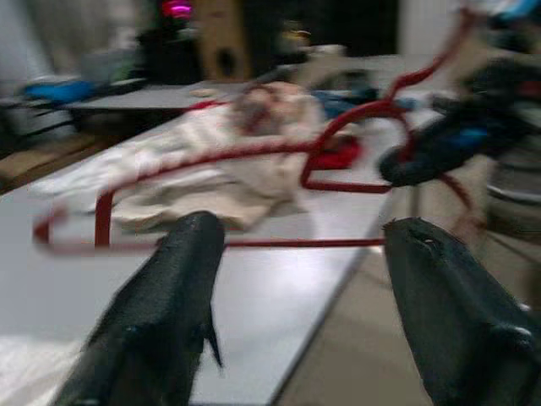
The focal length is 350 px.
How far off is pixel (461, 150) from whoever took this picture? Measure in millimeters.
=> 219mm.
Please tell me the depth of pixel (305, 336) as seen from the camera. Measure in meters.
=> The depth is 0.308m.
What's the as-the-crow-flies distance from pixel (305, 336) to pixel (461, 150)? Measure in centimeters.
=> 19.8cm
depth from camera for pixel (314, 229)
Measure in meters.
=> About 0.440m.
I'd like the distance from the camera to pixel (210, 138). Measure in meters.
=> 0.546m.
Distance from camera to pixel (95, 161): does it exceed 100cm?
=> No.
